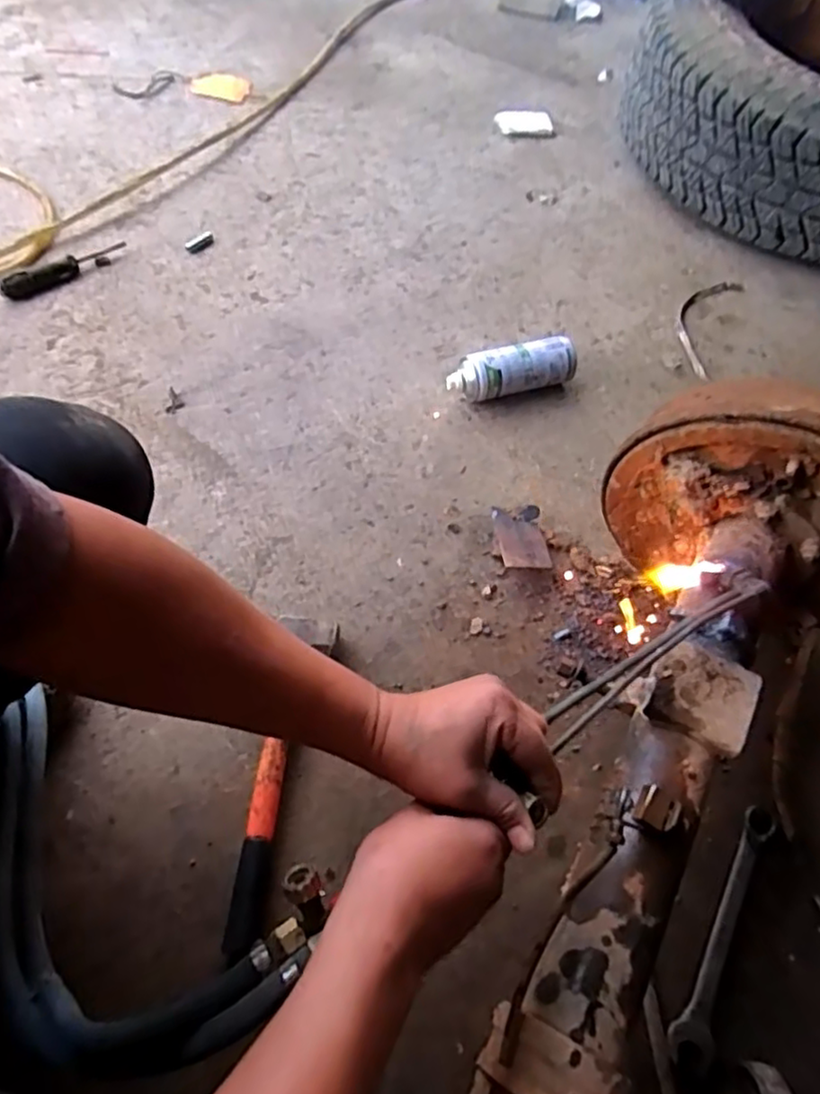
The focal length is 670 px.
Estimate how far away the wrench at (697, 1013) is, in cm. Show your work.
Edge pixels: (755, 806), (682, 1073)
True size parallel to the image plane ~ 27.7 cm
Size in the image = sqrt((755 - 682)**2 + (1073 - 806)**2) = 277 px
Depth = focal length * true size / size in the image = 670 * 27.7 / 277 = 67.0 cm
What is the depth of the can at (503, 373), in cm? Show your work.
Edge pixels: (446, 385), (576, 355)
True size parallel to the image plane ~ 19.3 cm
Size in the image = sqrt((576 - 446)**2 + (385 - 355)**2) = 133 px
Depth = focal length * true size / size in the image = 670 * 19.3 / 133 = 97.2 cm
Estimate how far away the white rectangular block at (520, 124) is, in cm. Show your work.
Edge pixels: (495, 123), (553, 123)
True size parallel to the image plane ~ 11.4 cm
Size in the image = 553 - 495 = 58 px
Depth = focal length * true size / size in the image = 670 * 11.4 / 58 = 131.7 cm
